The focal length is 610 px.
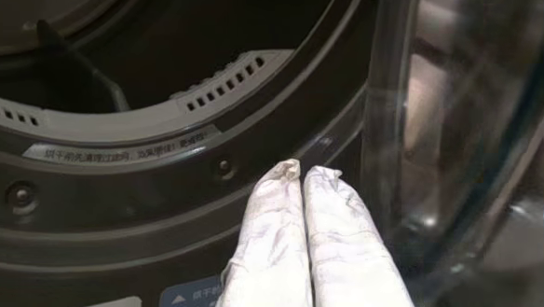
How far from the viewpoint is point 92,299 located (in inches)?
18.19

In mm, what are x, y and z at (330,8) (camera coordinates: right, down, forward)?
(46, -117, 521)

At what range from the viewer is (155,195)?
1.607 feet

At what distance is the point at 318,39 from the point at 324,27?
0.036 feet

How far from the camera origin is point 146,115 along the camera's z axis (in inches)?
19.07

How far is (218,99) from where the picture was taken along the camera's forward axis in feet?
1.666

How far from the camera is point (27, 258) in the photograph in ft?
1.405

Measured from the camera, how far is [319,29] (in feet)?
1.717

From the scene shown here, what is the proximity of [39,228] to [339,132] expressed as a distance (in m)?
0.267

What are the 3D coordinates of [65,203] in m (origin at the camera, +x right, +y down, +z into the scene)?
(-0.155, 0.038, 0.452)

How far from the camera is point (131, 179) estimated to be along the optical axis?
47.8 centimetres

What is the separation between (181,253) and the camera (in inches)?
19.62

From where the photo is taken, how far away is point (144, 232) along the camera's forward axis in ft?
1.584

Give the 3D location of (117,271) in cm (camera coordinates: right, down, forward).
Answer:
(-12.1, 9.1, 46.7)
